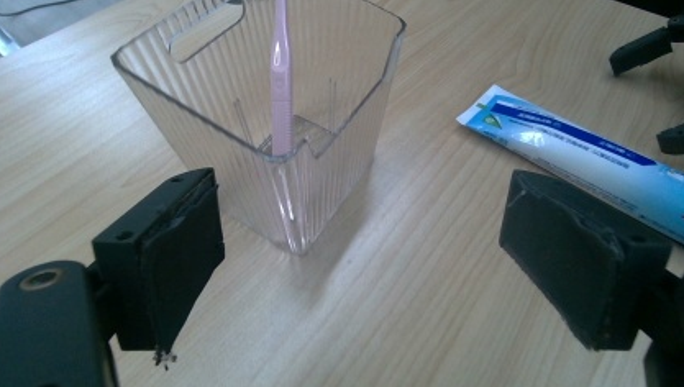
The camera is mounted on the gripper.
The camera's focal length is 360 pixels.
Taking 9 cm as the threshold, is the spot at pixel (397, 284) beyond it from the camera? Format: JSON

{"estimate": true}

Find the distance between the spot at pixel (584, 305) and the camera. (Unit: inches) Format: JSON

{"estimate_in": 2.9}

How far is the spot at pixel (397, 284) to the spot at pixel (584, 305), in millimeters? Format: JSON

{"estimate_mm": 147}

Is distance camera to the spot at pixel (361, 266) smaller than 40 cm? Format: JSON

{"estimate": true}

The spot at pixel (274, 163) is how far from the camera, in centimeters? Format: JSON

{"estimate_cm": 13.7}

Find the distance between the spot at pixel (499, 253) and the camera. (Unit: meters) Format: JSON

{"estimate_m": 0.228}

